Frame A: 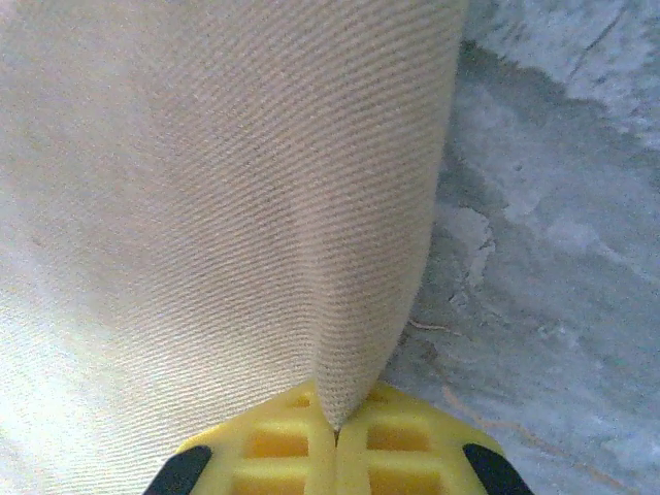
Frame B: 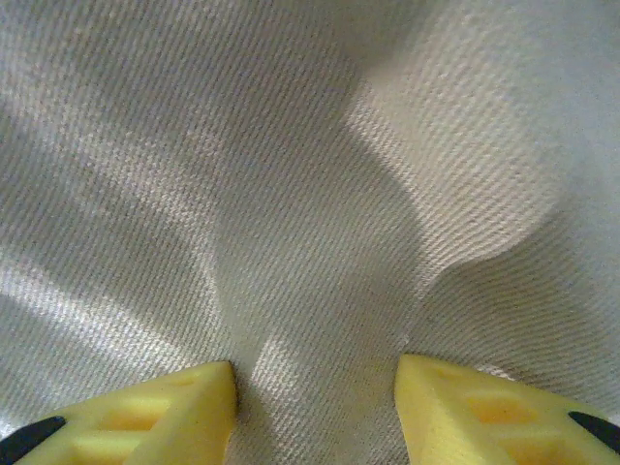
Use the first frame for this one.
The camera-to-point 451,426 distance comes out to 69 mm.
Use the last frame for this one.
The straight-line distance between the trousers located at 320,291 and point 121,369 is 51 mm.
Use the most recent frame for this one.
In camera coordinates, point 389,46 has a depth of 77 mm.
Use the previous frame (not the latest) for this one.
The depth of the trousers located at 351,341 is 81 mm.
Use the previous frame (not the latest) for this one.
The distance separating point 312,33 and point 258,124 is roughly 20 mm.
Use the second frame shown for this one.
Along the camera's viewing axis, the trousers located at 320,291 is 87 mm out.
